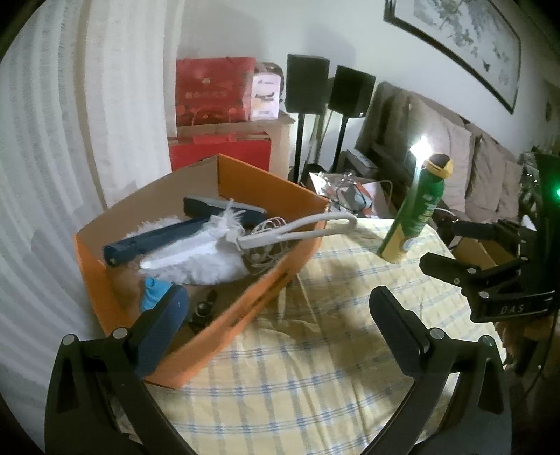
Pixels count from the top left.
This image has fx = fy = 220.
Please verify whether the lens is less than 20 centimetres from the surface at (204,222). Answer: no
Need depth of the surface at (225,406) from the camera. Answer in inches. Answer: 7 inches
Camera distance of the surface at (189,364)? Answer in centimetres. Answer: 16 centimetres
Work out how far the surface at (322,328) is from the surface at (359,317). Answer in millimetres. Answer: 58 millimetres
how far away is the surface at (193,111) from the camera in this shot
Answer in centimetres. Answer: 53 centimetres
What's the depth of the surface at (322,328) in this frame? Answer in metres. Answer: 0.25 metres
